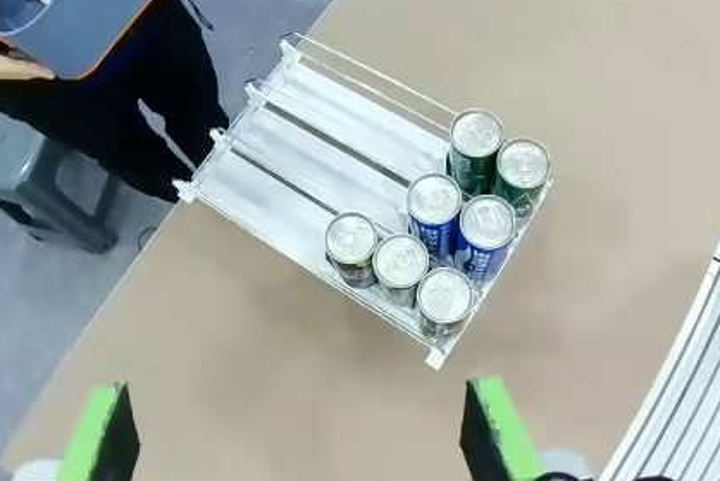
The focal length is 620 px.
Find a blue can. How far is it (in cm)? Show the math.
Position in the image: (433, 199)
Edges: (409, 217), (457, 217)
Size in pixels = 457 - 409 = 48 px
True size ~ 4.4 cm
Depth = focal length * true size / size in pixels = 620 * 4.4 / 48 = 56.8 cm
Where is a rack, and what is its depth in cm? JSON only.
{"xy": [329, 138], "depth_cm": 75.6}
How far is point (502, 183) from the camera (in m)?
0.563
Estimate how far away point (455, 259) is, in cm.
62.1
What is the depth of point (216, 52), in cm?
196.1
